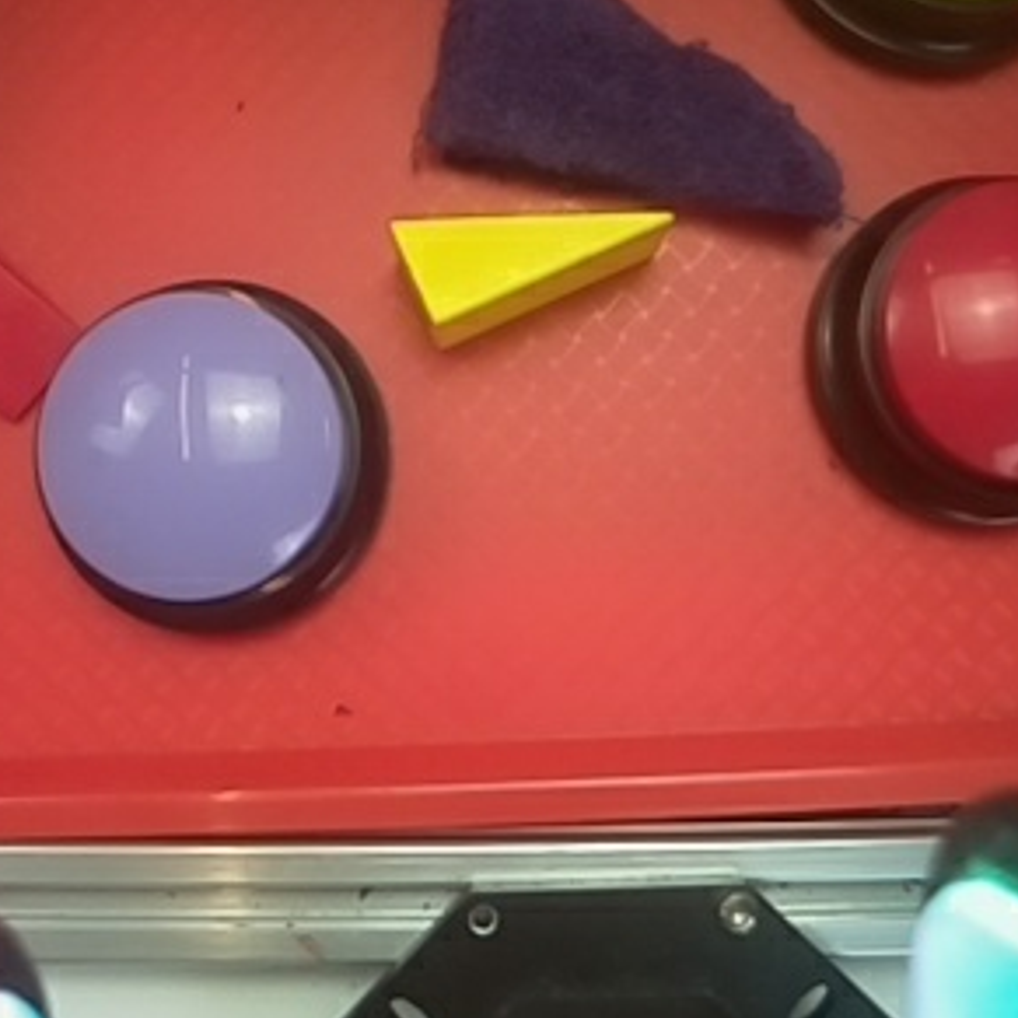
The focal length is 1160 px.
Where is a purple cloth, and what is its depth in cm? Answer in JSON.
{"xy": [599, 78], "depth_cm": 27.9}
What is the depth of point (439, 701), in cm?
28.7
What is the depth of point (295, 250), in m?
0.291
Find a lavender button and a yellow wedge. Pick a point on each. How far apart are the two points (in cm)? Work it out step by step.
Lavender button: at (204, 446), depth ≈ 25.6 cm
Yellow wedge: at (522, 267), depth ≈ 26.2 cm
Difference in the image plane ≈ 8.2 cm
Depth difference = 26.2 - 25.6 = 0.6 cm
Straight-line distance = sqrt(difference in the image plane^2 + depth difference^2) = sqrt(8.2^2 + 0.6^2) = 8.2 cm
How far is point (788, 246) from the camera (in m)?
0.294
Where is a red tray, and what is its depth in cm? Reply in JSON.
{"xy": [564, 694], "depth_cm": 28.8}
